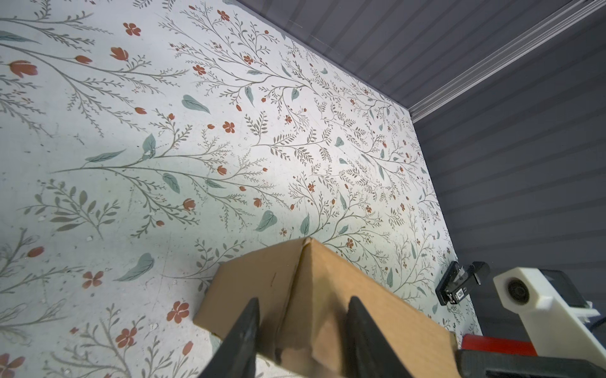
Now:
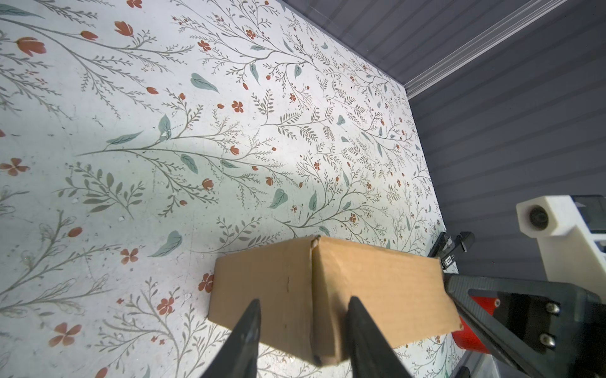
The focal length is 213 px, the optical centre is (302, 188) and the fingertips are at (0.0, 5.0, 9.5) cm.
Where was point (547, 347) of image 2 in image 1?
out of view
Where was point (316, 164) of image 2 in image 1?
[311, 186]
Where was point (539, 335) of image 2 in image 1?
out of view
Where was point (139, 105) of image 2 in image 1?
[125, 124]
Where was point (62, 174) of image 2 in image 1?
[32, 191]
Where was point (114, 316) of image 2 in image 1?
[64, 347]
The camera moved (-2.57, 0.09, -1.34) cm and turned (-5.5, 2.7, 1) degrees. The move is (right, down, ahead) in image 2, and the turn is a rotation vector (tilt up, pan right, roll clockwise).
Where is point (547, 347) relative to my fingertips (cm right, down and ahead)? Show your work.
Same point in image 1: out of view, so can't triangulate
Depth ≈ 14.2 cm
Right of the camera ≈ 16.5 cm
Down from the camera ≈ 10.0 cm
From the fingertips = (right, down, depth) − fingertips = (16.5, 10.0, 14.2) − (0.0, 5.0, 9.5) = (16.5, 5.0, 4.7) cm
Between the fingers? no
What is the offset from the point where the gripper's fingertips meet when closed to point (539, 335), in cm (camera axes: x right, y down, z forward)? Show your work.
Same point in image 1: out of view, so can't triangulate
Depth ≈ 14.8 cm
Right of the camera ≈ 16.6 cm
Down from the camera ≈ 9.6 cm
From the fingertips = (right, down, depth) − fingertips = (16.6, 9.6, 14.8) − (0.0, 5.0, 9.5) = (16.6, 4.6, 5.3) cm
Between the fingers? no
